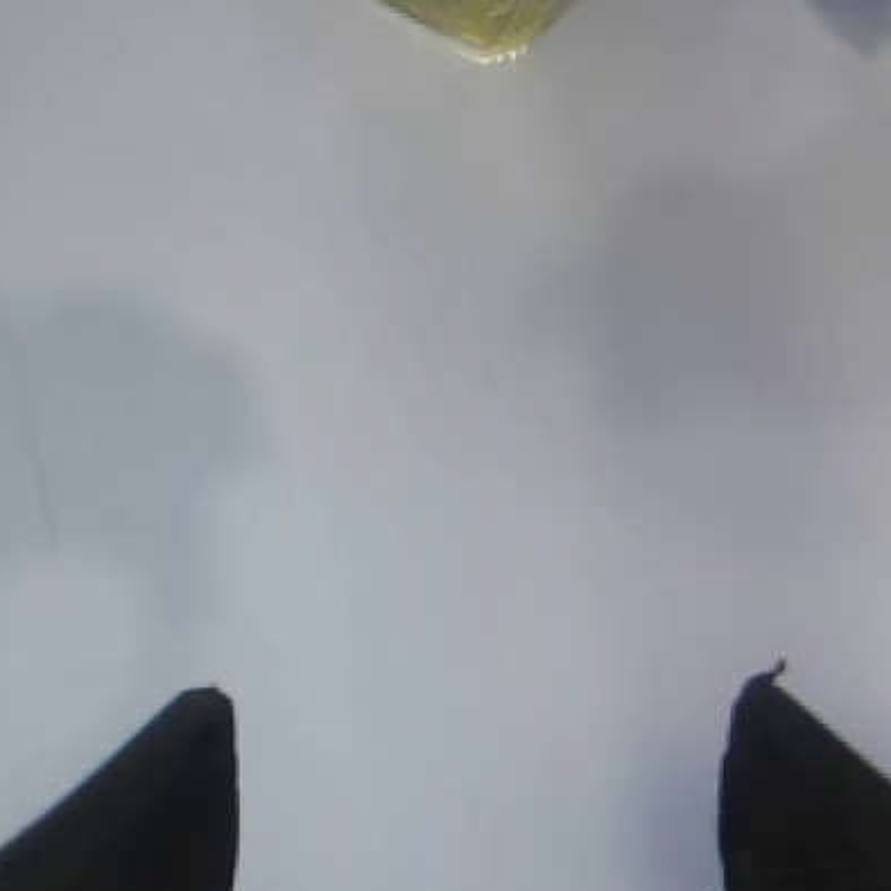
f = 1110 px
For the TCP to aim directly at the bottle, the required in-plane correction is 0.5 cm right and 8.0 cm up.
Relative to the camera, the bottle sits at a depth of 28.7 cm.
